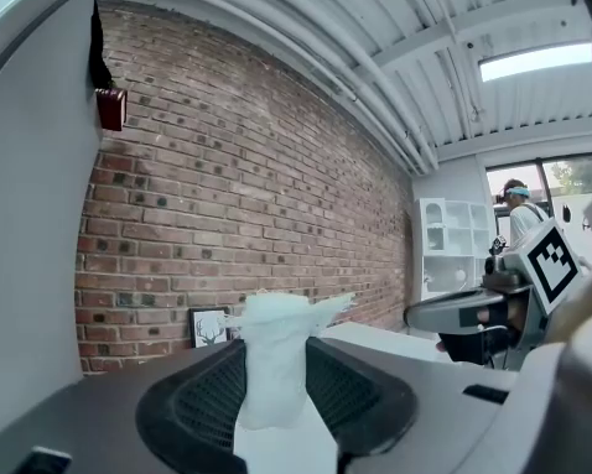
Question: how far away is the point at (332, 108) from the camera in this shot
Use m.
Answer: Its depth is about 1.421 m.

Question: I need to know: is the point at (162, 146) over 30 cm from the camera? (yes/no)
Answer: yes

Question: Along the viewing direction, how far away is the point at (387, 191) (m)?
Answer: About 1.959 m from the camera.

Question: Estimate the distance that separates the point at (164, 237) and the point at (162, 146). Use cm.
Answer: Around 34.9 cm.

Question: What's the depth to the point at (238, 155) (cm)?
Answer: Approximately 79.3 cm.

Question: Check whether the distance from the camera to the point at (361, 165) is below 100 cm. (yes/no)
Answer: no

